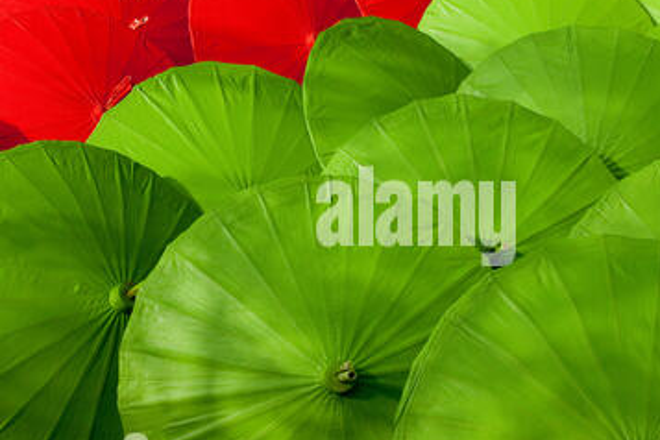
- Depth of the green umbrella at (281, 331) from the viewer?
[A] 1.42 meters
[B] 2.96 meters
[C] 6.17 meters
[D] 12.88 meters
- [B] 2.96 meters
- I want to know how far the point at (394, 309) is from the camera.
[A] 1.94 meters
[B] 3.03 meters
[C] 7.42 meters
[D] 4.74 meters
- [B] 3.03 meters
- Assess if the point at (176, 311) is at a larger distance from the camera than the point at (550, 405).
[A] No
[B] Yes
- [B] Yes
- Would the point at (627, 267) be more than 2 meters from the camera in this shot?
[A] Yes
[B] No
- [A] Yes
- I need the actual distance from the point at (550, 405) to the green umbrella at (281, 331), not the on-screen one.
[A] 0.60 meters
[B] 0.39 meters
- [A] 0.60 meters
